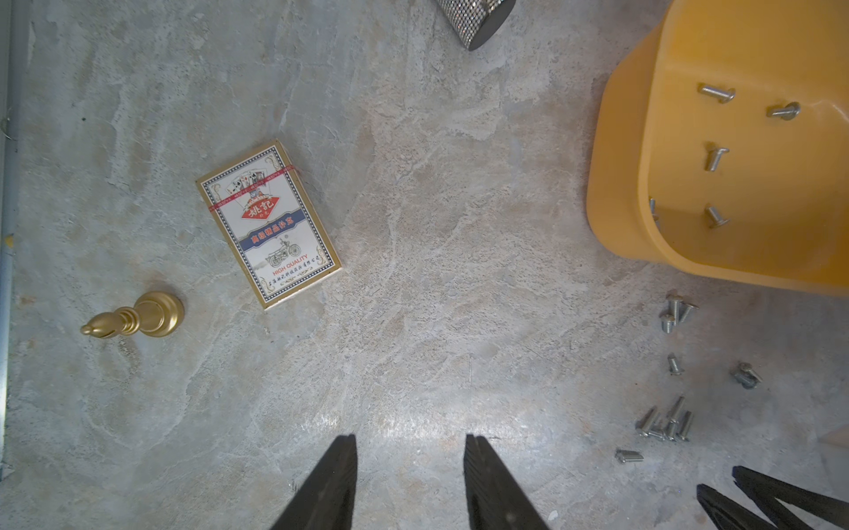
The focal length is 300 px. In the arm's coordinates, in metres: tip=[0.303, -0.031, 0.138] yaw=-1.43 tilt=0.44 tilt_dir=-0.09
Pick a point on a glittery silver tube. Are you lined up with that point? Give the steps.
Glittery silver tube: at (476, 17)
Where the gripper would land: (397, 340)
Offset right in the picture ~ 0.048 m
Offset up in the picture ~ 0.194 m
Picture right, in the arm's axes = (cos(yaw), sin(yaw)) = (cos(-1.43), sin(-1.43)) = (0.140, -0.990)
Picture up, in the arm's axes = (-sin(yaw), cos(yaw)) = (0.990, 0.140)
Move = offset right * picture right + offset up * picture up = 0.048 * (0.140, -0.990) + 0.194 * (0.990, 0.140) = (0.199, -0.020) m
Target = tip + move = (0.303, -0.031) + (0.199, -0.020) = (0.502, -0.051) m
Length of the move = sqrt(0.199**2 + (-0.020)**2) = 0.200 m
Lined up (within 0.02 m)? 0.200 >= 0.02, so no
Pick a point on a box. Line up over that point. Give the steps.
Box: at (254, 195)
Where the gripper would land: (397, 340)
Offset right in the picture ~ -0.090 m
Offset up in the picture ~ 0.095 m
Picture right, in the arm's axes = (cos(yaw), sin(yaw)) = (cos(-1.43), sin(-1.43)) = (0.140, -0.990)
Picture up, in the arm's axes = (-sin(yaw), cos(yaw)) = (0.990, 0.140)
Move = offset right * picture right + offset up * picture up = -0.090 * (0.140, -0.990) + 0.095 * (0.990, 0.140) = (0.081, 0.102) m
Target = tip + move = (0.303, -0.031) + (0.081, 0.102) = (0.384, 0.071) m
Length of the move = sqrt(0.081**2 + 0.102**2) = 0.130 m
Lined up already (within 0.02 m)? 0.130 >= 0.02, so no
